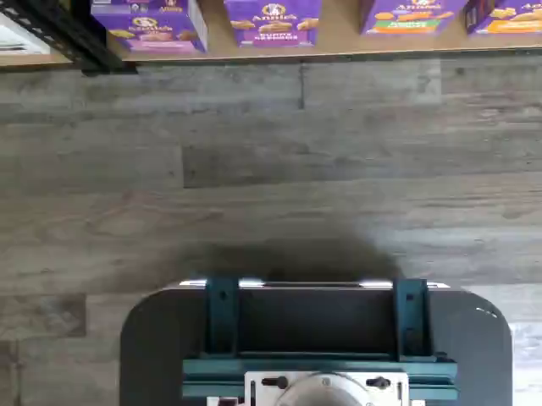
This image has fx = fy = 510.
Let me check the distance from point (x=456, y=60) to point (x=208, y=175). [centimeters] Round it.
52 centimetres
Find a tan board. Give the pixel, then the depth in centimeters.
(x=339, y=49), 92 centimetres
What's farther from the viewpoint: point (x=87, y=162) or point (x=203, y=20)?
point (x=87, y=162)
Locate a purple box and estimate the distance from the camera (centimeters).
(x=147, y=25), 77 centimetres
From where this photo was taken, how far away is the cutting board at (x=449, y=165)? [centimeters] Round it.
cutting board not found
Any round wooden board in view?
no
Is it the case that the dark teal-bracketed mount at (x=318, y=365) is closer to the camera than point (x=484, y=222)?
yes
